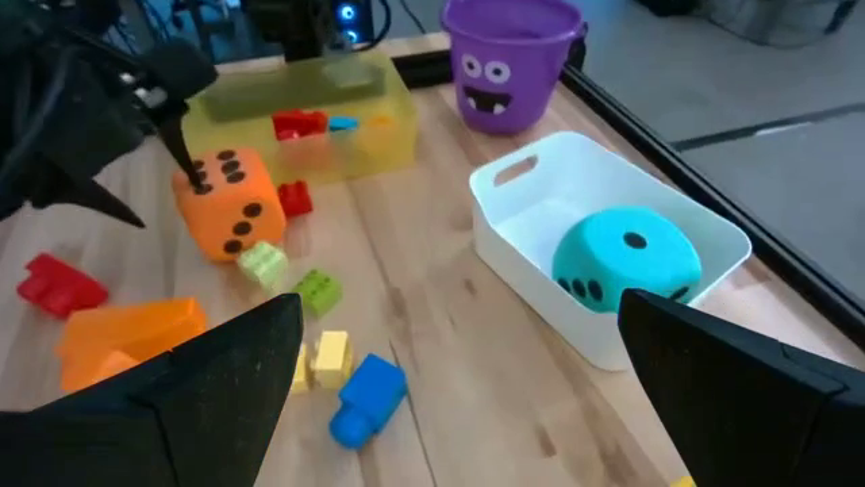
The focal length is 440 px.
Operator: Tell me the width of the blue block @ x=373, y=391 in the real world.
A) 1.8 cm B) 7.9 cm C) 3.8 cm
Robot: C) 3.8 cm
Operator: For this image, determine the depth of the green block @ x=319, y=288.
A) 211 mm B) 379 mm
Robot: B) 379 mm
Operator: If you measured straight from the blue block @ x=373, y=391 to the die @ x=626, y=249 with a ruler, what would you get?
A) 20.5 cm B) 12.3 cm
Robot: A) 20.5 cm
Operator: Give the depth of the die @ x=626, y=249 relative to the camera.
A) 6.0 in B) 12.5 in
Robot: B) 12.5 in
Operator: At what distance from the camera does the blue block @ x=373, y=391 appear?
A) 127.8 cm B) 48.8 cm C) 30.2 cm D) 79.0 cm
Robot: C) 30.2 cm
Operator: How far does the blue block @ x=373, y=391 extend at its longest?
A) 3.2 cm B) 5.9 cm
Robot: B) 5.9 cm
